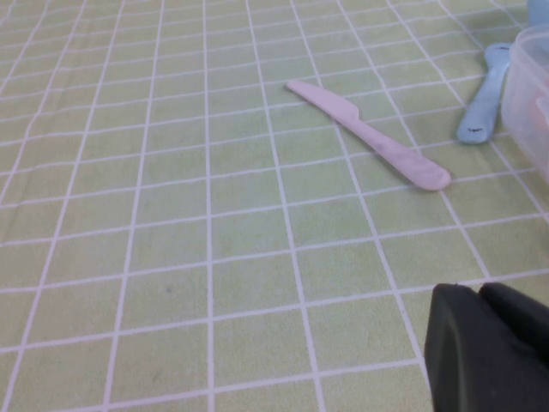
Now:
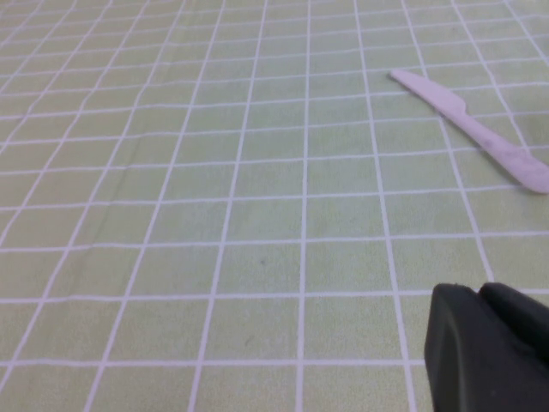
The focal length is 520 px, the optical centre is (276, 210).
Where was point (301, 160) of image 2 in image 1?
[204, 179]
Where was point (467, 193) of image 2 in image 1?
[365, 197]
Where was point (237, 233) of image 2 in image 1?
[140, 262]
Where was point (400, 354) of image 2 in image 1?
[309, 367]
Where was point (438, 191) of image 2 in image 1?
[338, 198]
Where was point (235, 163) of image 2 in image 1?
[136, 189]
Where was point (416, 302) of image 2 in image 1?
[322, 312]
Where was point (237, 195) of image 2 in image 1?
[139, 222]
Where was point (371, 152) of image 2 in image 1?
[272, 165]
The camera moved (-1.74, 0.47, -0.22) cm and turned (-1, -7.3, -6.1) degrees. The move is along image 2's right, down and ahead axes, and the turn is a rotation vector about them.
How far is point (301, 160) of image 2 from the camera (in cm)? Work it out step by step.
Match in image 1: (204, 179)
Lens distortion: small
With the camera's turn undone = (204, 179) rotated by (1, 7.3, 6.1) degrees = (275, 166)
Parallax in x = 275 - 301 = -26 px
Pixels from centre = 275 - 276 = -1 px
Depth = (focal length * move right - pixels from centre * move ahead) / parallax = (520 * (-1.74) - (-1) * (-0.22)) / (-26) = (-904.8 - 0.22) / (-26) = -905.02 / (-26) = 34.8 cm
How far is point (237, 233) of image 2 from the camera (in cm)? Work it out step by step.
Match in image 1: (140, 262)
Lens distortion: small
With the camera's turn undone = (140, 262) rotated by (1, 7.3, 6.1) degrees = (205, 241)
Parallax in x = 205 - 237 = -32 px
Pixels from centre = 205 - 276 = -71 px
Depth = (focal length * move right - pixels from centre * move ahead) / parallax = (520 * (-1.74) - (-71) * (-0.22)) / (-32) = (-904.8 - 15.62) / (-32) = -920.42 / (-32) = 28.8 cm
